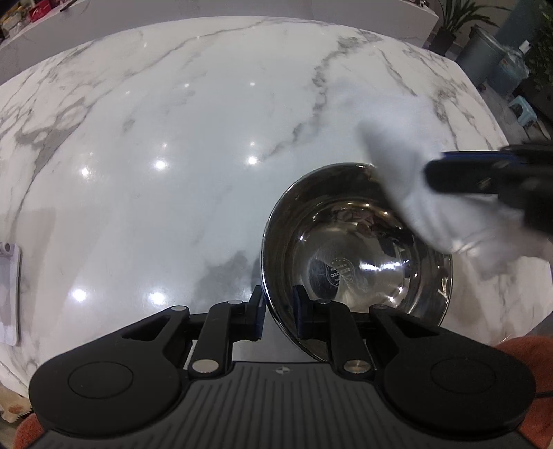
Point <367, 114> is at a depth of 27.6 cm.
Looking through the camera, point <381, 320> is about 8.3 cm away.
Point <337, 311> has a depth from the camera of 9.6 cm.
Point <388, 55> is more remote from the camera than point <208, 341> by 27.3 cm.
